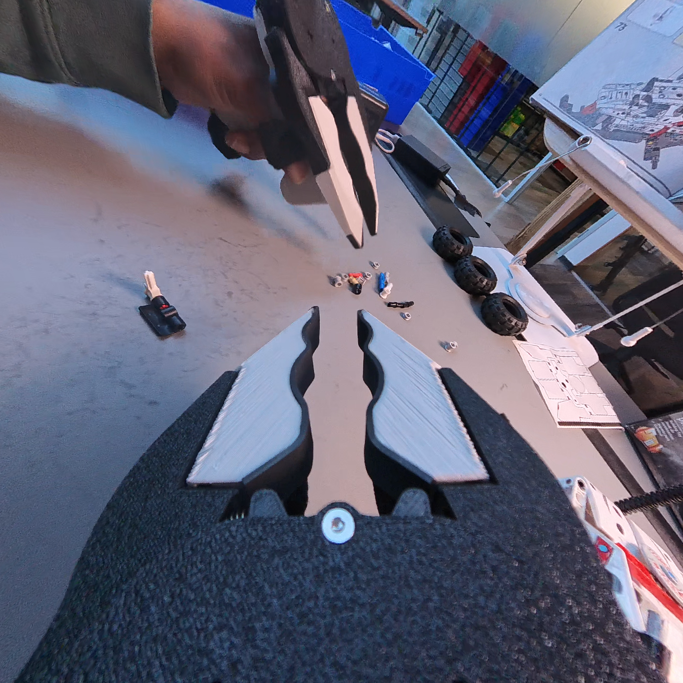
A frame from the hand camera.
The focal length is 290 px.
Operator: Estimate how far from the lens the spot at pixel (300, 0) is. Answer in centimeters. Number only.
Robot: 16.8
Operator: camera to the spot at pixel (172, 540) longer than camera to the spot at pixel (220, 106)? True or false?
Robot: False
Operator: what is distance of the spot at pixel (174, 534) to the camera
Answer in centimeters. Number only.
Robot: 5.4
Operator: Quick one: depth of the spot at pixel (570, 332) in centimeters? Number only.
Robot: 41.4
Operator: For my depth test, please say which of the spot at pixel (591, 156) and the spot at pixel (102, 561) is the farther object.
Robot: spot at pixel (591, 156)
